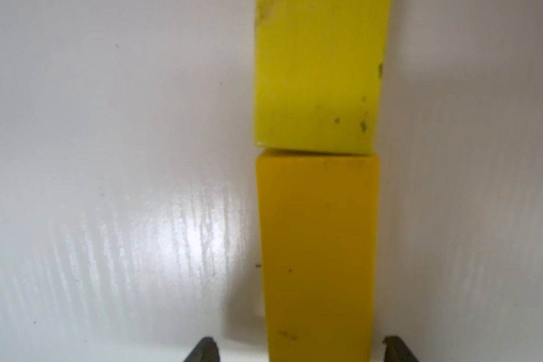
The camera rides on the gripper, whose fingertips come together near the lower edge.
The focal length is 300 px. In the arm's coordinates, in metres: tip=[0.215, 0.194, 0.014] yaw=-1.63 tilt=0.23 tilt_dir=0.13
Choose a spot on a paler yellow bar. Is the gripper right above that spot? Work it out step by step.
Paler yellow bar: at (323, 38)
Spot straight below the gripper: (298, 356)
Error right in the picture ≈ 0.005 m
Error up in the picture ≈ 0.084 m
Picture right, in the arm's axes = (cos(yaw), sin(yaw)) = (cos(-1.63), sin(-1.63)) = (-0.059, -0.998)
Picture up, in the arm's axes = (-sin(yaw), cos(yaw)) = (0.998, -0.059)
Move = error right × picture right + error up × picture up = 0.005 × (-0.059, -0.998) + 0.084 × (0.998, -0.059) = (0.084, -0.010) m
New position = tip + move = (0.215, 0.194) + (0.084, -0.010) = (0.299, 0.184) m
Distance to move = √(0.084² + (-0.010)²) = 0.085 m
Lined up (within 0.02 m)? 0.085 ≥ 0.02, so no
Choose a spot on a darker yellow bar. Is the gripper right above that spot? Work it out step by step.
Darker yellow bar: at (317, 275)
Spot straight below the gripper: (298, 356)
Error right in the picture ≈ 0.005 m
Error up in the picture ≈ 0.030 m
Picture right, in the arm's axes = (cos(yaw), sin(yaw)) = (cos(-1.63), sin(-1.63)) = (-0.059, -0.998)
Picture up, in the arm's axes = (-sin(yaw), cos(yaw)) = (0.998, -0.059)
Move = error right × picture right + error up × picture up = 0.005 × (-0.059, -0.998) + 0.030 × (0.998, -0.059) = (0.030, -0.007) m
New position = tip + move = (0.215, 0.194) + (0.030, -0.007) = (0.245, 0.187) m
Distance to move = √(0.030² + (-0.007)²) = 0.031 m
Lined up (within 0.02 m)? 0.031 ≥ 0.02, so no
